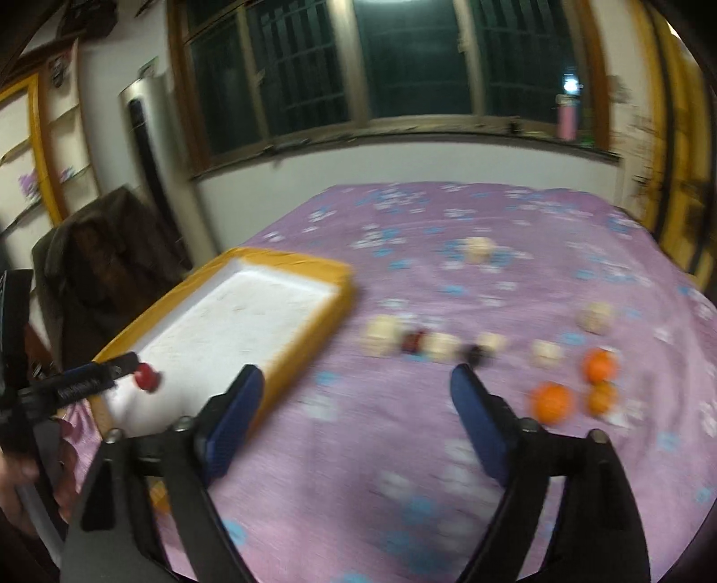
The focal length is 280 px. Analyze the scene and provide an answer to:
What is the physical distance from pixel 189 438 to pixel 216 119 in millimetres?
2172

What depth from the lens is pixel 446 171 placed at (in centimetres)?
116.5

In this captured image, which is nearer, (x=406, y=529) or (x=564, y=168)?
(x=406, y=529)

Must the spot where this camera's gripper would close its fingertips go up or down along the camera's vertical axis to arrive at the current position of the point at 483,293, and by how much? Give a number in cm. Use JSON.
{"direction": "up", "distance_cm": 4.0}

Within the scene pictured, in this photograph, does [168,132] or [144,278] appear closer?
[144,278]

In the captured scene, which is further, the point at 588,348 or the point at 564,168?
the point at 564,168

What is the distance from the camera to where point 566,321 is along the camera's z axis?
0.764 feet

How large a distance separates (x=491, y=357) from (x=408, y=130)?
124.2 cm

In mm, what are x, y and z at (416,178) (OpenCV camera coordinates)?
(295, -574, 1238)

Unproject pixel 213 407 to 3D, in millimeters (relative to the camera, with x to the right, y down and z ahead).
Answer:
(-49, 39, 81)

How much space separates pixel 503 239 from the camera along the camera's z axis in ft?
1.270

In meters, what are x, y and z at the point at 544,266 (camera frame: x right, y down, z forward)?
(0.259, -0.041, 0.313)

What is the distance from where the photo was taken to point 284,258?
14.25 inches

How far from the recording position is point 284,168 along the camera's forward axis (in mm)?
1437

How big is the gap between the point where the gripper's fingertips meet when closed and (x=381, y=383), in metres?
0.105

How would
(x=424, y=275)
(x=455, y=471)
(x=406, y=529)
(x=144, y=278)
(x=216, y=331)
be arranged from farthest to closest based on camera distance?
(x=144, y=278)
(x=424, y=275)
(x=216, y=331)
(x=455, y=471)
(x=406, y=529)

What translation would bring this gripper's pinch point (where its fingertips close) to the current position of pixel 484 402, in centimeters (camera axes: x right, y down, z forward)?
(4.4, 0.1, -4.5)

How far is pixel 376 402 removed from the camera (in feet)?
0.689

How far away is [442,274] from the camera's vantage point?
0.336m

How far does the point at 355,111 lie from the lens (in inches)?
48.08

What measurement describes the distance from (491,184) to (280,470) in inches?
28.34

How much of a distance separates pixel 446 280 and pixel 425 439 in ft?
0.669

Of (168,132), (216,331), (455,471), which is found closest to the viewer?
(455,471)

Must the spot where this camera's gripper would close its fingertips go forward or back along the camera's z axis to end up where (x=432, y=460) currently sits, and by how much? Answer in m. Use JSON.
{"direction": "forward", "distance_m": 0.033}

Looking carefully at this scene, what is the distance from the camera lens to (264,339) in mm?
287

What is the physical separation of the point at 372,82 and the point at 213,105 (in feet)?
3.890

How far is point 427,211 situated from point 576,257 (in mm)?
299
